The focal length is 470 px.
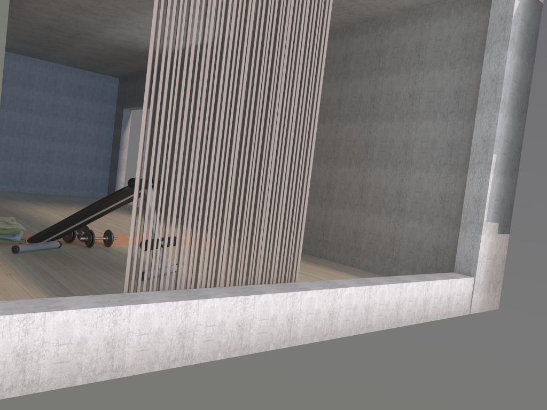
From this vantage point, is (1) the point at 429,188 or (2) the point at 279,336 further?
(1) the point at 429,188

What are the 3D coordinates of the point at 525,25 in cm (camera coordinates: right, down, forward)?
(211, -150, 395)

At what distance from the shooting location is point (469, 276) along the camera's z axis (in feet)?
12.9

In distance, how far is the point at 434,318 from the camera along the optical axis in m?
3.57

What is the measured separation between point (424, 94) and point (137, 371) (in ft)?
12.7

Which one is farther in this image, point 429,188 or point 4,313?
point 429,188

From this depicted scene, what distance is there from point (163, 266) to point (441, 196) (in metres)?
3.11

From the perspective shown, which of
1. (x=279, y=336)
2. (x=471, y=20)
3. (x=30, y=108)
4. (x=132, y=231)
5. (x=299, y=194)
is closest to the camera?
(x=132, y=231)

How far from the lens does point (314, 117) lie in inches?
112

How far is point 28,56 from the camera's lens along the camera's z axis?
957 cm

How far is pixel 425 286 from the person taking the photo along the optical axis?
344 cm

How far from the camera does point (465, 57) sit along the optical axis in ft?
14.5

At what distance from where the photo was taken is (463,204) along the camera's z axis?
401 cm

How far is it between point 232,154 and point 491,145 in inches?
95.9

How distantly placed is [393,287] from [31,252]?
2.99 metres

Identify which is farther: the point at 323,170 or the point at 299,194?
the point at 323,170

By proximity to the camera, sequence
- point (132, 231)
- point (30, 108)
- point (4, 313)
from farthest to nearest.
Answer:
point (30, 108) → point (132, 231) → point (4, 313)

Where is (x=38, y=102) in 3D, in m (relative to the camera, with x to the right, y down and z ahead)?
(-4.88, -2.13, 9.84)

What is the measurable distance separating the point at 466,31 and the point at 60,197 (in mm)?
8299

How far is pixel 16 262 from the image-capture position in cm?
360

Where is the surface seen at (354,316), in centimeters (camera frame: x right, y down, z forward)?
(51, 70, 296)

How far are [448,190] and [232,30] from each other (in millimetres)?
2889

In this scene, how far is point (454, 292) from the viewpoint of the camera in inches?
146
